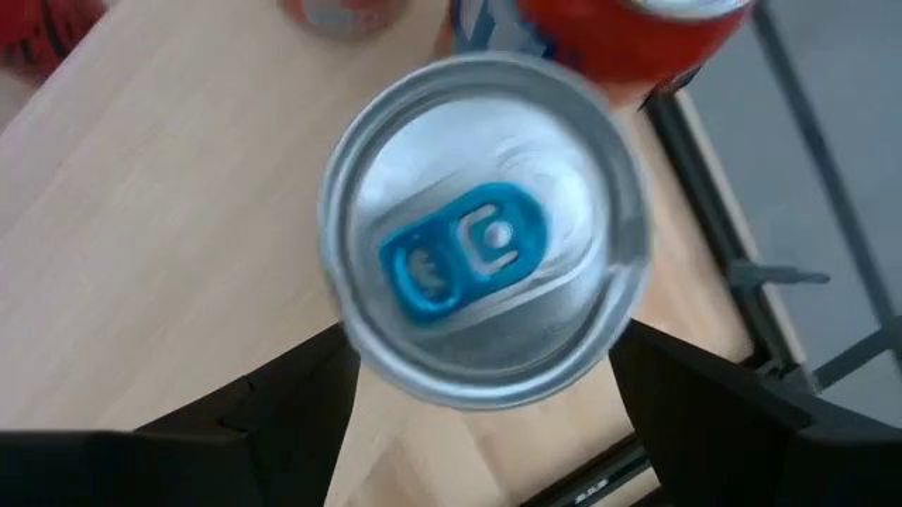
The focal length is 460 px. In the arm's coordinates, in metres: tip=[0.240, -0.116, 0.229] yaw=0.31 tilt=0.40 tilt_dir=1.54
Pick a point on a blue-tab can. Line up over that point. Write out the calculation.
Blue-tab can: at (486, 252)
Spot straight below the gripper: (490, 333)
Error right in the picture ≈ -0.009 m
Error up in the picture ≈ 0.019 m
Picture right, in the arm's axes = (cos(yaw), sin(yaw)) = (cos(0.31), sin(0.31)) = (0.952, 0.305)
Picture up, in the arm's axes = (-sin(yaw), cos(yaw)) = (-0.305, 0.952)
Move = error right · picture right + error up · picture up = -0.009 · (0.952, 0.305) + 0.019 · (-0.305, 0.952) = (-0.014, 0.015) m
Target = tip + move = (0.240, -0.116) + (-0.014, 0.015) = (0.226, -0.101) m
Distance to move = √((-0.014)² + 0.015²) = 0.021 m
Already lined up (within 0.02 m)? 0.021 ≥ 0.02, so no
